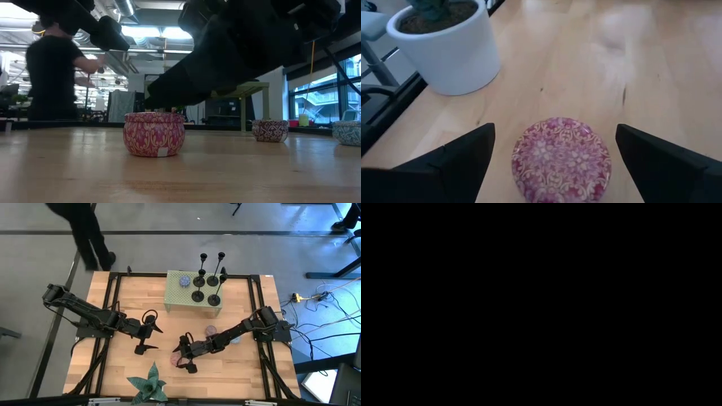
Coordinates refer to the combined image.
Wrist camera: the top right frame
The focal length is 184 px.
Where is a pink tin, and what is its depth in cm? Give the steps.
Position in the image: (561, 159)
Edges: (512, 160), (610, 160)
Span in pixels = 610 − 512 = 98 px
True span ≈ 6.0 cm
Distance = focal length × true span ÷ span in pixels = 184 × 6.0 ÷ 98 = 11.3 cm
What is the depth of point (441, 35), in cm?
15.8
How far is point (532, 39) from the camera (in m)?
0.274
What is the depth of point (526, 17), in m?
0.322
